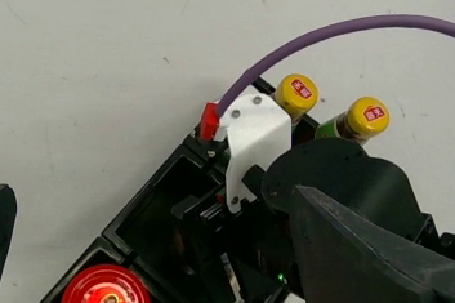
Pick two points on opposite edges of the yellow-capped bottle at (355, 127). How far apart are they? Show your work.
Physical size ≈ 2.9 cm
Edge pixels: (345, 112), (364, 141)
Size in pixels = √((364 - 345)² + (141 - 112)²) = 35 px
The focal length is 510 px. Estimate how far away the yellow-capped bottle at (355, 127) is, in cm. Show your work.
Depth = focal length · physical size / size in pixels = 510 · 2.9 / 35 = 42.3 cm
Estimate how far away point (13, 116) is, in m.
0.561
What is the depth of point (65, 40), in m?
0.612
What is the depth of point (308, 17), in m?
0.696
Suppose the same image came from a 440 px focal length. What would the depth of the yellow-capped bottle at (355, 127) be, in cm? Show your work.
Depth = focal length · physical size / size in pixels = 440 · 2.9 / 35 = 36.5 cm
